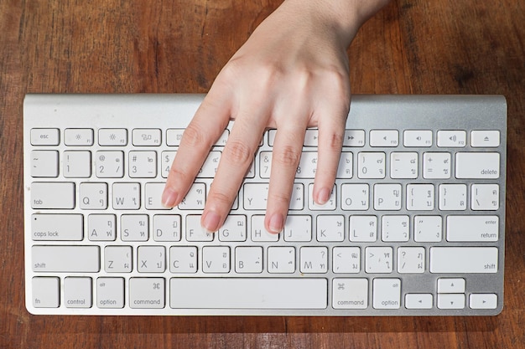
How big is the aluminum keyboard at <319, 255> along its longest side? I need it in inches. roughly 11.0 in
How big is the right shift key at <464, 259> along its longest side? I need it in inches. roughly 1.6 in
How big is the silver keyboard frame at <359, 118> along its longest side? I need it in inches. roughly 11.1 in
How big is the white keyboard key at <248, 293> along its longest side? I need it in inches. roughly 3.6 in
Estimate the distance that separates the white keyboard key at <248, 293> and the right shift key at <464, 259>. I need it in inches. roughly 5.1 in
